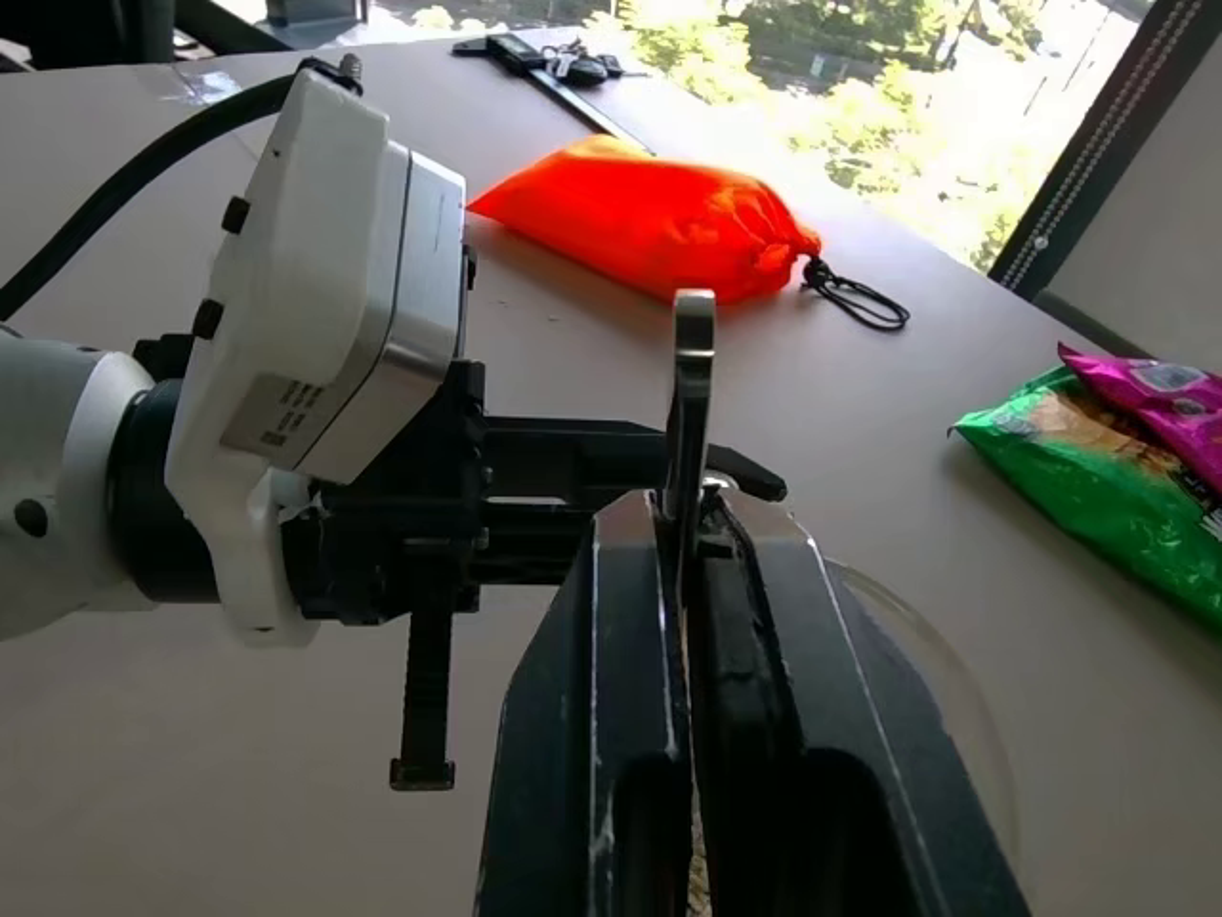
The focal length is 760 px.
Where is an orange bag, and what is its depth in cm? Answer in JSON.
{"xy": [663, 228], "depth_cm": 42.3}
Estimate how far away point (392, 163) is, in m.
0.12
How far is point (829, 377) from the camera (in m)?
0.44
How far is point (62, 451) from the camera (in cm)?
14.2
